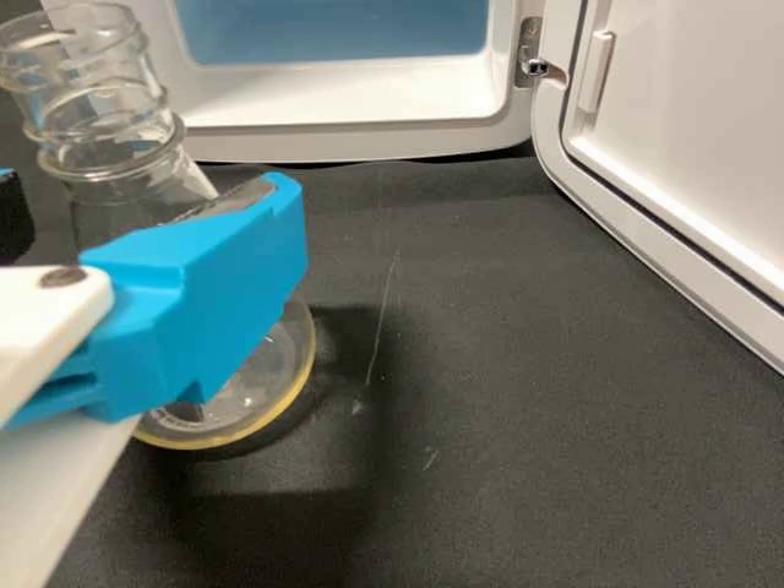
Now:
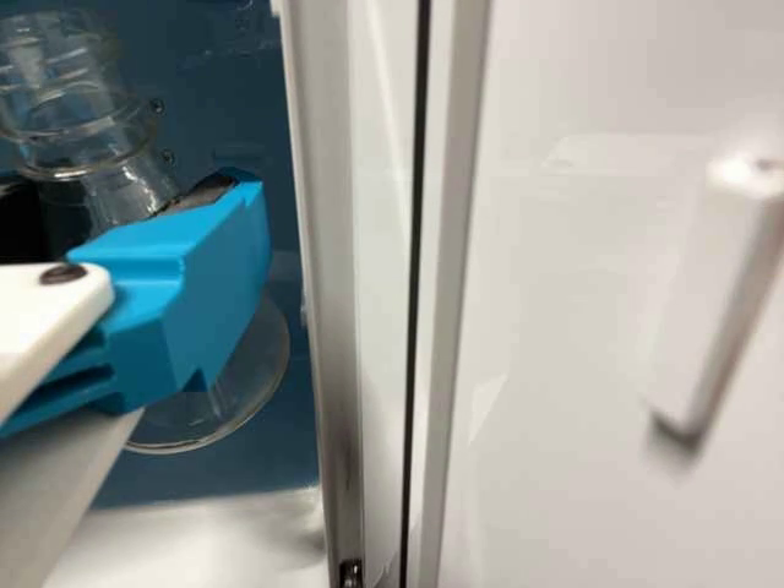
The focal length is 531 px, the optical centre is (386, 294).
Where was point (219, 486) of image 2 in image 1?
[402, 53]
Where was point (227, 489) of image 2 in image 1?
[408, 55]
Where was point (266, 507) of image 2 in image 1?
[443, 62]
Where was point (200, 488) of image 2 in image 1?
[386, 54]
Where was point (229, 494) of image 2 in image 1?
[411, 56]
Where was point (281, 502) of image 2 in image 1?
[455, 60]
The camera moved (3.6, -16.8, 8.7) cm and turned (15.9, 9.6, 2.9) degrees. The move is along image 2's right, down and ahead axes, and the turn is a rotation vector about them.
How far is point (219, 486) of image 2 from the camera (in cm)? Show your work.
In image 1: (402, 53)
Lens distortion: small
Without the rotation = (402, 53) rotated by (-15.9, -9.6, -2.9) degrees = (306, 215)
Parallax in y = 215 - 486 = -271 px
Pixels from centre = 215 - 294 = -79 px
Depth = (focal length * move down - pixels from centre * move ahead) / parallax = (531 * (-16.8) - (-79) * 8.7) / (-271) = (-8920.8 - (-687.3)) / (-271) = -8233.5 / (-271) = 30.4 cm
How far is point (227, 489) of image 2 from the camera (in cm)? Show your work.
In image 1: (408, 55)
Lens distortion: small
Without the rotation = (408, 55) rotated by (-15.9, -9.6, -2.9) degrees = (312, 217)
Parallax in y = 217 - 489 = -272 px
Pixels from centre = 217 - 294 = -77 px
Depth = (focal length * move down - pixels from centre * move ahead) / parallax = (531 * (-16.8) - (-77) * 8.7) / (-272) = (-8920.8 - (-669.9)) / (-272) = -8250.9 / (-272) = 30.3 cm
